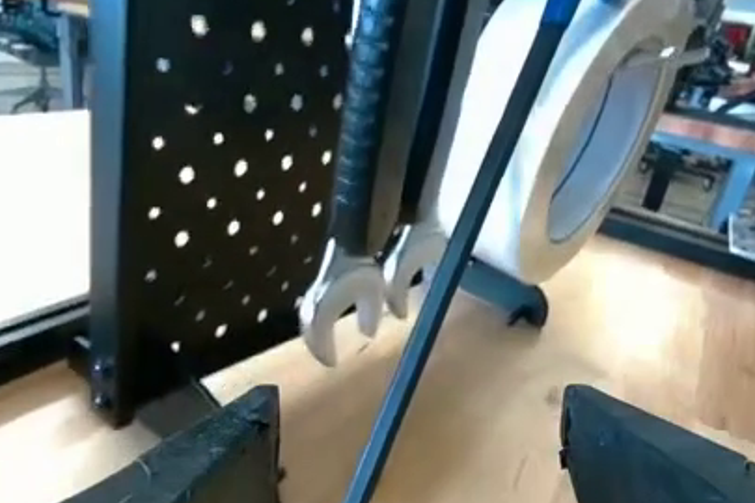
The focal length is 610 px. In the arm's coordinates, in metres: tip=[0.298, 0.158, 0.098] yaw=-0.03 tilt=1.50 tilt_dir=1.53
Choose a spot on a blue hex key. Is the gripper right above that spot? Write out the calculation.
Blue hex key: at (450, 274)
Where the gripper would land: below the image
Gap right in the image: about 0.004 m
Gap up in the image: about 0.031 m
Image right, in the arm's axes = (cos(yaw), sin(yaw)) = (cos(-0.03), sin(-0.03)) = (1.000, -0.030)
Image up, in the arm's axes = (-sin(yaw), cos(yaw)) = (0.030, 1.000)
Move = gap right * image right + gap up * image up = 0.004 * (1.000, -0.030) + 0.031 * (0.030, 1.000) = (0.005, 0.031) m
Goal = tip + move = (0.298, 0.158) + (0.005, 0.031) = (0.303, 0.189) m
Distance to move = sqrt(0.005^2 + 0.031^2) = 0.031 m
Lined up (within 0.02 m)? 0.031 >= 0.02, so no
